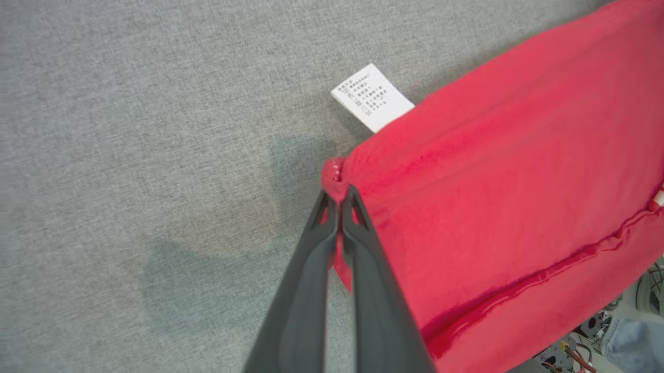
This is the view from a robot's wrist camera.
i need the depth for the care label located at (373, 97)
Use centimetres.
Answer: 12.6 cm
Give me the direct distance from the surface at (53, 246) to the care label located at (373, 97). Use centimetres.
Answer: 18.3 cm
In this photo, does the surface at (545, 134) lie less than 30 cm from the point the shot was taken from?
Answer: yes
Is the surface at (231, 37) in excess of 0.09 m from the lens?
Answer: yes
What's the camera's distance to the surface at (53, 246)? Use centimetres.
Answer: 12.5 cm
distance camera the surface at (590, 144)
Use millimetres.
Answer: 193 mm
